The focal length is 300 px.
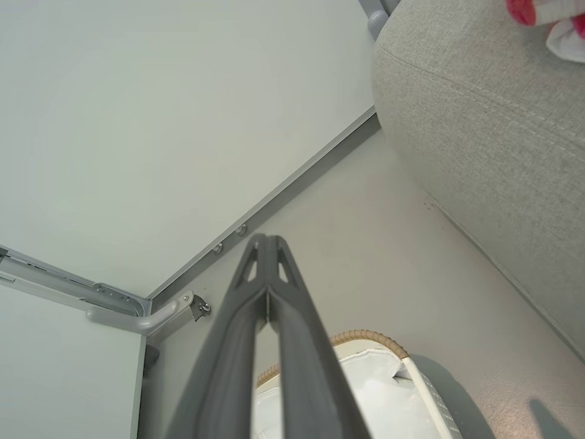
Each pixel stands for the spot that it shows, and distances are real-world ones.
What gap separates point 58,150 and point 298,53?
23.19 inches

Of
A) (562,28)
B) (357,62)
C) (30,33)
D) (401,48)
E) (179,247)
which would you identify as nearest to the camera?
(562,28)

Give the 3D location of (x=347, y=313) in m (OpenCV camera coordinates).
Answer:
(0.114, 0.197, 0.644)

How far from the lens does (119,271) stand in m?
0.98

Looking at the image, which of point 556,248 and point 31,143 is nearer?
point 556,248

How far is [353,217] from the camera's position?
2.573 ft

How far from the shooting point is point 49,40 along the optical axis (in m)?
0.54

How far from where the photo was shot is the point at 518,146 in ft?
0.74

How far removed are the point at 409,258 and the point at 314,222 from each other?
314 mm

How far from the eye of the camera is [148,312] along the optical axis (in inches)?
43.82

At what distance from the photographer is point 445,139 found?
0.30 meters

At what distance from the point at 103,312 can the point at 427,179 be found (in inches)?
37.67

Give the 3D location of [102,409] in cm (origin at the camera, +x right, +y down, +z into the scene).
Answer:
(-51.9, 51.9, 73.9)

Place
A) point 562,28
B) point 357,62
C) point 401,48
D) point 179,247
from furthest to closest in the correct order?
point 179,247 → point 357,62 → point 401,48 → point 562,28

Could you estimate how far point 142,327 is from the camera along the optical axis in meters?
0.95

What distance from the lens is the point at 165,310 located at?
3.106 ft

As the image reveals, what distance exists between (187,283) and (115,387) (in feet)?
1.46

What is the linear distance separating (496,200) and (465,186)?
0.04m

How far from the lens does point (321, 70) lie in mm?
732

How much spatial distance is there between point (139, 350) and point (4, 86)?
799mm

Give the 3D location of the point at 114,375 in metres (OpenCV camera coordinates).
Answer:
(-0.527, 0.463, 0.817)

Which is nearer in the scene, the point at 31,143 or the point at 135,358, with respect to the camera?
the point at 31,143

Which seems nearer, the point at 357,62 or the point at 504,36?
the point at 504,36
